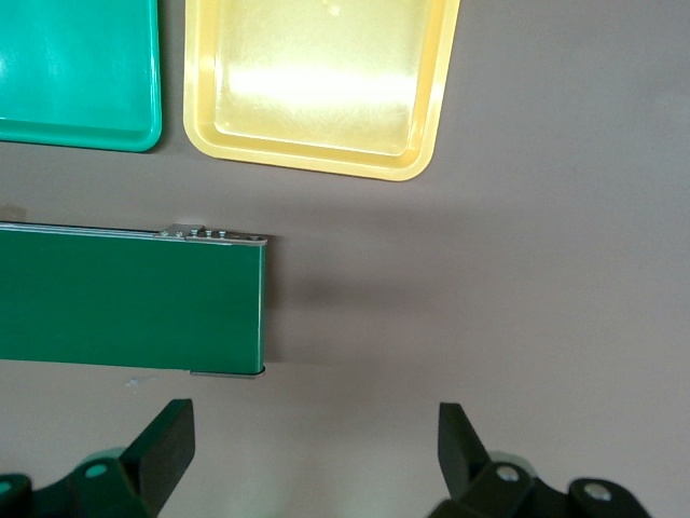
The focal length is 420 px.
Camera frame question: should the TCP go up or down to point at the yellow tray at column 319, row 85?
Up
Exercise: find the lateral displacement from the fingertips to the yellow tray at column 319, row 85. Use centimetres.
1.7 centimeters to the left
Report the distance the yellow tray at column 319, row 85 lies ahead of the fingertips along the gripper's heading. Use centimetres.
31.4 centimeters
